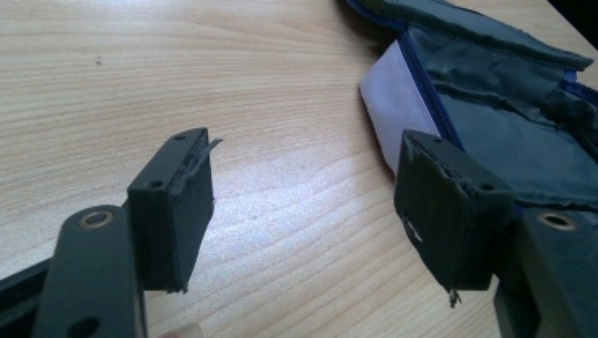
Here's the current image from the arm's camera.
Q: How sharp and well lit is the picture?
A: The picture is a little soft and grainy, with moderate light and a faint sheen on the wood surface.
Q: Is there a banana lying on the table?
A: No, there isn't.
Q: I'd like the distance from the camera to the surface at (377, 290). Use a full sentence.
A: The surface at (377, 290) appears at a camera distance of 0.163 m.
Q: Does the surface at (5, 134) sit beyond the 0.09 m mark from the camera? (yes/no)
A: yes
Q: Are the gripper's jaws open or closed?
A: They are open.
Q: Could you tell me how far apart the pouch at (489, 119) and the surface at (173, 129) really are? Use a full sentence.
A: The estimated distance from the surface at (173, 129) to the pouch at (489, 119) is 0.228 m.
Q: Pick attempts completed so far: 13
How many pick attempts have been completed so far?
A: So far, 13 pick attempts have been completed.
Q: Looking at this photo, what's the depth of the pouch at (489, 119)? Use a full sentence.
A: In this image, the depth of the pouch at (489, 119) is roughly 0.267 m.
